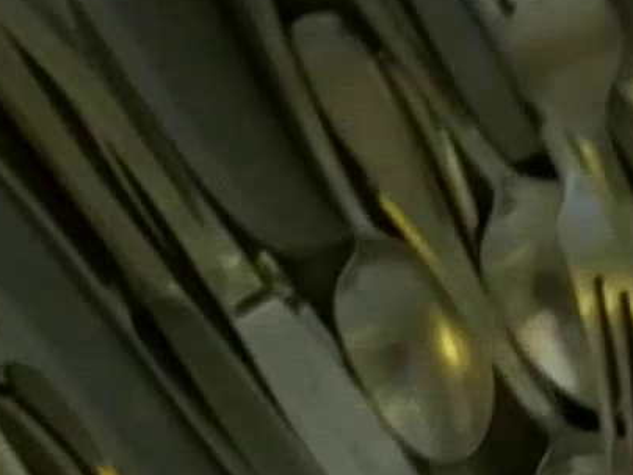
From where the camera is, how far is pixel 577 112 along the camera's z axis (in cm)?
25.0

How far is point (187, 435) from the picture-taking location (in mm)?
314

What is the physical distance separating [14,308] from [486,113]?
12.1 centimetres

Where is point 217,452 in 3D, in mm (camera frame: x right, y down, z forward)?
(-27, 59, 319)

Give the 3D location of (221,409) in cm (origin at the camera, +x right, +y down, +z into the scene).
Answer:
(-2.5, 4.8, 32.1)

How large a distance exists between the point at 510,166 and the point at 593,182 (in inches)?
0.93

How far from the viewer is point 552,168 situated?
0.270m

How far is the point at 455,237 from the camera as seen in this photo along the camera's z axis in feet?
0.953

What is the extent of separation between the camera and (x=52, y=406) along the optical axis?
0.313m

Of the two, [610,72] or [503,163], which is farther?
[503,163]

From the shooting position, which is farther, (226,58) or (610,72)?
(226,58)

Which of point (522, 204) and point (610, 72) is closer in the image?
point (610, 72)

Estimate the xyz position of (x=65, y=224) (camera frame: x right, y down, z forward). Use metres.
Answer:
(-0.061, -0.002, 0.301)

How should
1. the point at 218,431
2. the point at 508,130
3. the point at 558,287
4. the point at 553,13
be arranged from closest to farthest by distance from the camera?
the point at 553,13, the point at 508,130, the point at 558,287, the point at 218,431

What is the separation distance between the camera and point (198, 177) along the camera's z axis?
28.4cm

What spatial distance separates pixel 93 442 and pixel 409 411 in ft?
0.283

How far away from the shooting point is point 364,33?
276 millimetres

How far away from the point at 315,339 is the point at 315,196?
41 mm

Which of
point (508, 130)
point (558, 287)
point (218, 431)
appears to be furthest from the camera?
point (218, 431)

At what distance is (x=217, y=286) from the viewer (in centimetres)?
30.0

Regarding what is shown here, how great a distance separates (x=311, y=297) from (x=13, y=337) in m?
0.072

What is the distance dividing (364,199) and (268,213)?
0.029 metres

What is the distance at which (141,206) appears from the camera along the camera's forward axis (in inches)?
11.55
